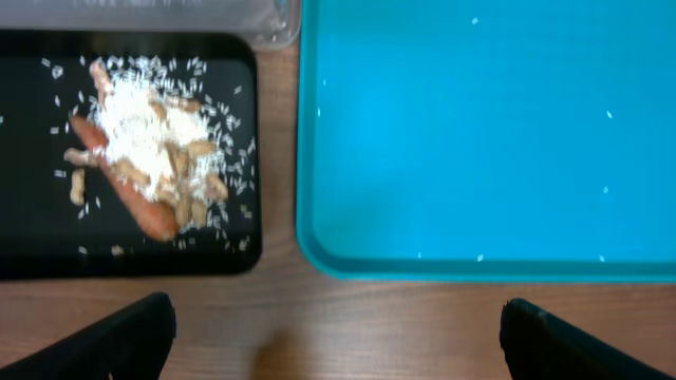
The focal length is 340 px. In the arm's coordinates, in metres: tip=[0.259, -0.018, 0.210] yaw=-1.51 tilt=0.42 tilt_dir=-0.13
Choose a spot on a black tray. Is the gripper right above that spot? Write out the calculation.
Black tray: at (45, 233)
Where the gripper would land: (317, 218)
Gap right in the image ≈ -0.236 m
Gap up in the image ≈ -0.015 m
Image right, in the arm's axes = (cos(yaw), sin(yaw)) = (cos(-1.51), sin(-1.51)) = (0.061, -0.998)
Image up, in the arm's axes = (-sin(yaw), cos(yaw)) = (0.998, 0.061)
Move = gap right · image right + gap up · image up = -0.236 · (0.061, -0.998) + (-0.015) · (0.998, 0.061) = (-0.029, 0.235) m
New position = tip + move = (0.259, -0.018) + (-0.029, 0.235) = (0.230, 0.217) m
Distance to move = √((-0.029)² + 0.235²) = 0.237 m
Lined up (within 0.02 m)? 0.237 ≥ 0.02, so no
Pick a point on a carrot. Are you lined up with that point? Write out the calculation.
Carrot: at (151, 212)
Where the gripper would land: (317, 218)
Gap right in the image ≈ -0.134 m
Gap up in the image ≈ 0.007 m
Image right, in the arm's axes = (cos(yaw), sin(yaw)) = (cos(-1.51), sin(-1.51)) = (0.061, -0.998)
Image up, in the arm's axes = (-sin(yaw), cos(yaw)) = (0.998, 0.061)
Move = gap right · image right + gap up · image up = -0.134 · (0.061, -0.998) + 0.007 · (0.998, 0.061) = (-0.001, 0.134) m
New position = tip + move = (0.259, -0.018) + (-0.001, 0.134) = (0.258, 0.116) m
Distance to move = √((-0.001)² + 0.134²) = 0.134 m
Lined up (within 0.02 m)? 0.134 ≥ 0.02, so no
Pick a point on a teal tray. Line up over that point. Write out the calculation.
Teal tray: at (487, 110)
Where the gripper would land: (317, 218)
Gap right in the image ≈ 0.152 m
Gap up in the image ≈ 0.099 m
Image right, in the arm's axes = (cos(yaw), sin(yaw)) = (cos(-1.51), sin(-1.51)) = (0.061, -0.998)
Image up, in the arm's axes = (-sin(yaw), cos(yaw)) = (0.998, 0.061)
Move = gap right · image right + gap up · image up = 0.152 · (0.061, -0.998) + 0.099 · (0.998, 0.061) = (0.108, -0.146) m
New position = tip + move = (0.259, -0.018) + (0.108, -0.146) = (0.367, -0.164) m
Distance to move = √(0.108² + (-0.146)²) = 0.182 m
Already lined up (within 0.02 m)? 0.182 ≥ 0.02, so no
